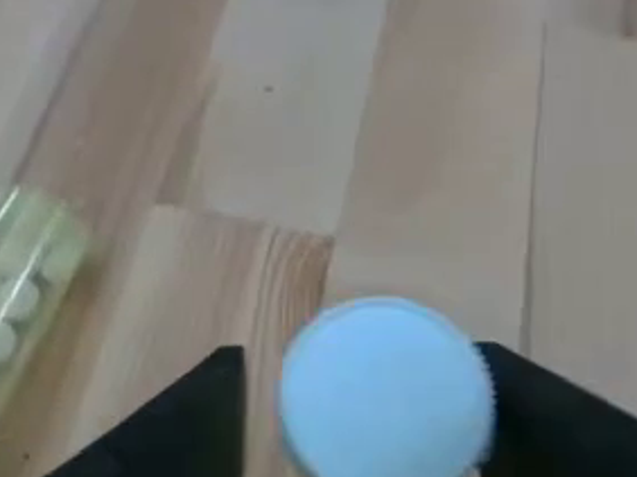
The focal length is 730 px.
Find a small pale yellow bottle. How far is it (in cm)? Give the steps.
Location: (385, 412)
Edges: (286, 445), (492, 388)
Span in the image = √((492 - 286)² + (445 - 388)²) = 214 px
True span ≈ 2.6 cm
Distance = focal length × true span / span in the image = 730 × 2.6 / 214 = 8.9 cm
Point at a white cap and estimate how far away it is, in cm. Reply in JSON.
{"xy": [475, 405], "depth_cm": 8.6}
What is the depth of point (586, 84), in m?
0.19
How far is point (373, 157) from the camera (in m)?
0.18
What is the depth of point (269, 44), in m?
0.20
